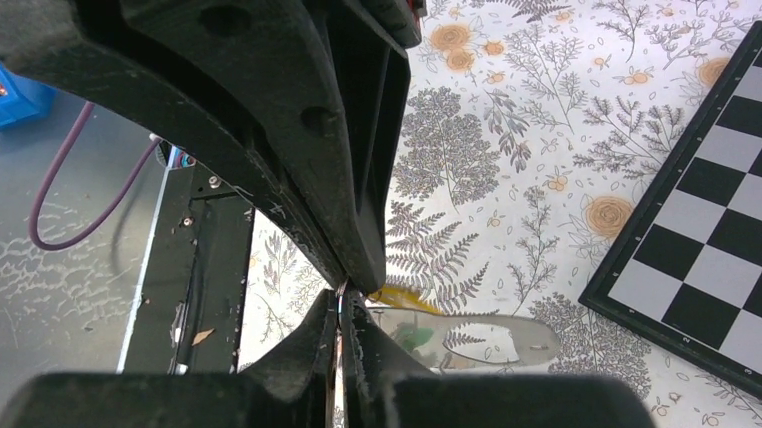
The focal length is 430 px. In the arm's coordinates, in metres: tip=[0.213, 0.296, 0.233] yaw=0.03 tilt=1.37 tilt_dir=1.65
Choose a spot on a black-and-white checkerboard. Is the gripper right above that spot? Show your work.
Black-and-white checkerboard: pixel (675, 285)
Where the gripper would land: (419, 397)
Gap right in the image: about 0.192 m
Gap up in the image: about 0.065 m
Image right, in the arm's axes = (cos(yaw), sin(yaw)) = (cos(0.03), sin(0.03)) = (1.000, 0.030)
Image up, in the arm's axes = (-sin(yaw), cos(yaw)) = (-0.030, 1.000)
Move = gap right * image right + gap up * image up = 0.192 * (1.000, 0.030) + 0.065 * (-0.030, 1.000) = (0.190, 0.071) m
Target = tip + move = (0.213, 0.296) + (0.190, 0.071) = (0.403, 0.367) m
Distance to move = sqrt(0.190^2 + 0.071^2) = 0.203 m
Lined up (within 0.02 m)? 0.203 >= 0.02, so no
